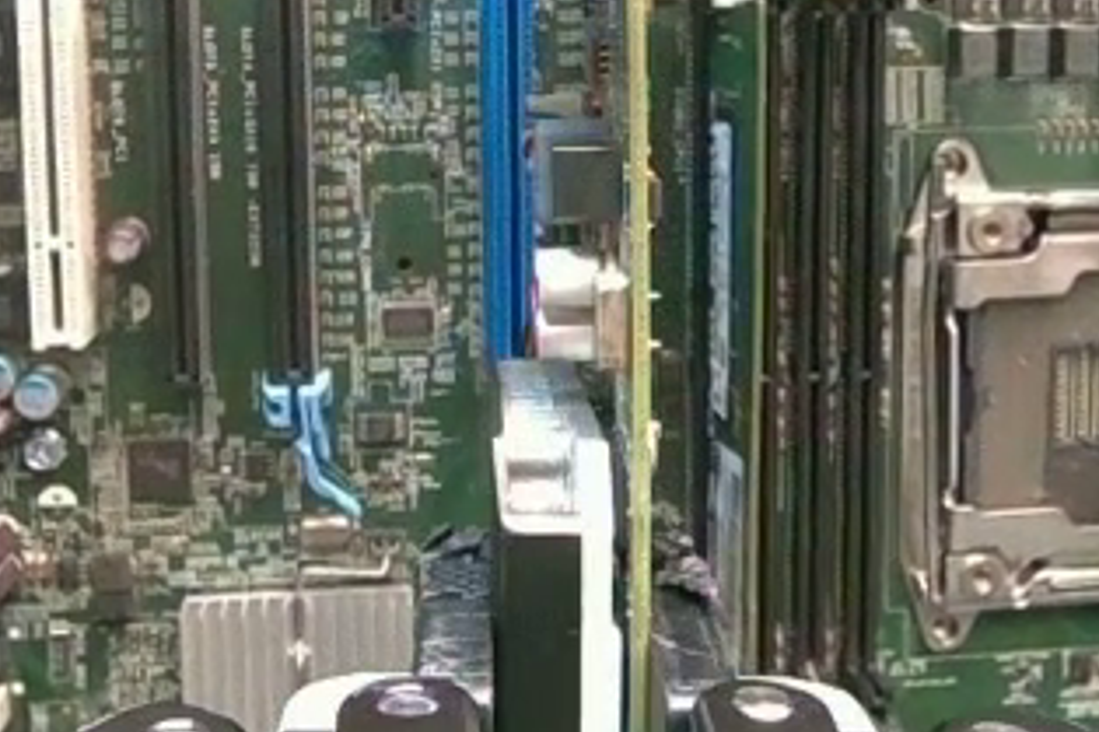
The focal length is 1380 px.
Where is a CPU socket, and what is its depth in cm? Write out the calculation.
Position in the image: (1083, 323)
Edge pixels: (1078, 189), (1083, 602)
Size in the image = √((1083 − 1078)² + (602 − 189)²) = 413 px
Real size ≈ 8.4 cm
Depth = focal length × real size ÷ size in the image = 1380 × 8.4 ÷ 413 = 28.1 cm
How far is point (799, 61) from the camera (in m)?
0.262
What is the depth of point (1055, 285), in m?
0.268
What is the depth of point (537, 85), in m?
0.260
